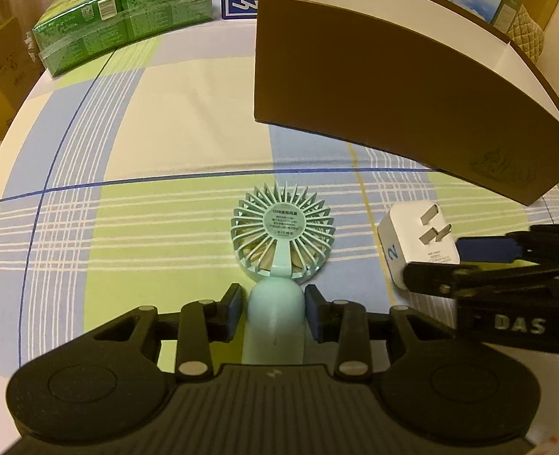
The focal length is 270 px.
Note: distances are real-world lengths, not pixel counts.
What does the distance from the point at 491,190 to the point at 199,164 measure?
0.298 metres

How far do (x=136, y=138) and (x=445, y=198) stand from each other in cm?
28.8

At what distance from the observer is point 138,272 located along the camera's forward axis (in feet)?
0.553

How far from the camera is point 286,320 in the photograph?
0.417ft

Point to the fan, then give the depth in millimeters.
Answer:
[282, 239], 149 millimeters

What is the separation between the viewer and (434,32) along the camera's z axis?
0.280 metres

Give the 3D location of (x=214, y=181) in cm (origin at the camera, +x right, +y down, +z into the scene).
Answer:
(-4.9, -3.5, 20.4)

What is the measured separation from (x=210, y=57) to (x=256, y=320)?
0.299 m

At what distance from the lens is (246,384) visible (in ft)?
0.184

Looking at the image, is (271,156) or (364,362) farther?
(271,156)

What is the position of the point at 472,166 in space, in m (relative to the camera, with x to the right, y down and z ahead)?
(0.187, -0.058, 0.213)

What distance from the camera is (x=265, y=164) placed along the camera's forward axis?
0.215 metres

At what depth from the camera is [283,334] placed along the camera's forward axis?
0.406 feet

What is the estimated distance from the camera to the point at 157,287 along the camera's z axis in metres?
0.166

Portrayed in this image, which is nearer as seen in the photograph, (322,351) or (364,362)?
(364,362)

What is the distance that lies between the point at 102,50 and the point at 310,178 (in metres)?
0.352

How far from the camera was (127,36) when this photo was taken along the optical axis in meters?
0.272

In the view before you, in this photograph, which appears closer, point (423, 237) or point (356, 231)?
point (423, 237)
